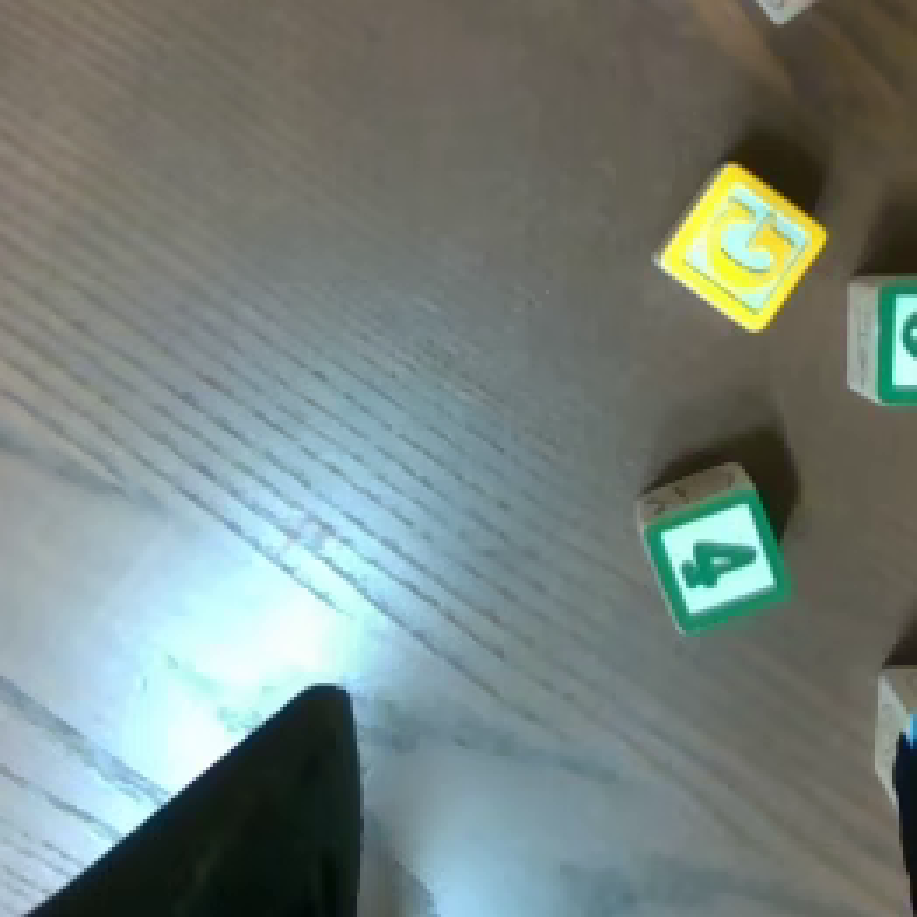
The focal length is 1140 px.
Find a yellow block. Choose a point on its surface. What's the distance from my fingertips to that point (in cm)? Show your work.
Where the fingertips would meet: at (613, 755), depth: about 9.5 cm
Yellow block: at (743, 246), depth: about 26.8 cm
Forward = object depth - fingertip depth = 26.8 - 9.5 = 17.3 cm
Right of the fingertips: about 2.9 cm
Down from the fingertips: about -5.9 cm
Total distance = sqrt(forward^2 + right^2 + down^2) = sqrt(17.3^2 + 2.9^2 + (-5.9)^2) = 18.5 cm
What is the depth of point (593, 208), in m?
0.296
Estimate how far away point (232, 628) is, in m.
0.304
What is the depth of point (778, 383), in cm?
30.2
